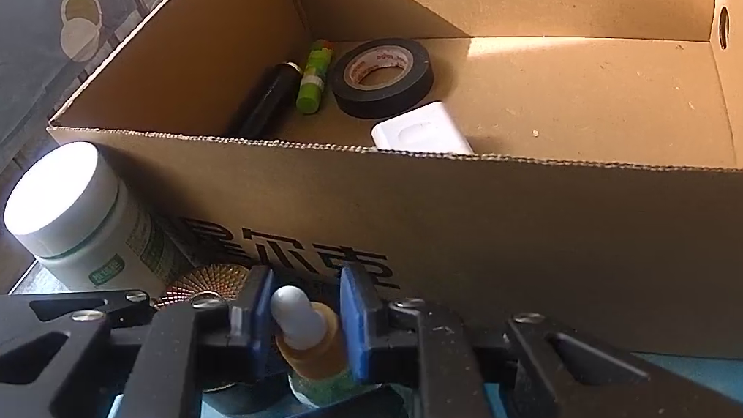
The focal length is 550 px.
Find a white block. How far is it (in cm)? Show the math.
Pixel: (420, 134)
Edges: (376, 125), (459, 128)
Apparent size = sqrt((459 - 376)^2 + (128 - 125)^2) = 83 px
True size: about 4.5 cm
Depth = focal length * true size / apparent size = 550 * 4.5 / 83 = 29.8 cm
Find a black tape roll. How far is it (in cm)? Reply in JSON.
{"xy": [383, 76], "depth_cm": 36.2}
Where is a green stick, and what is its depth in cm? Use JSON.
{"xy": [313, 76], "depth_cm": 36.8}
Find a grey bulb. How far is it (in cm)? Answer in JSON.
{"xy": [296, 313], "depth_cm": 12.7}
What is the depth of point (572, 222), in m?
0.14
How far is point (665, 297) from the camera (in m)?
0.14
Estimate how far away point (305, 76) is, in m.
0.37
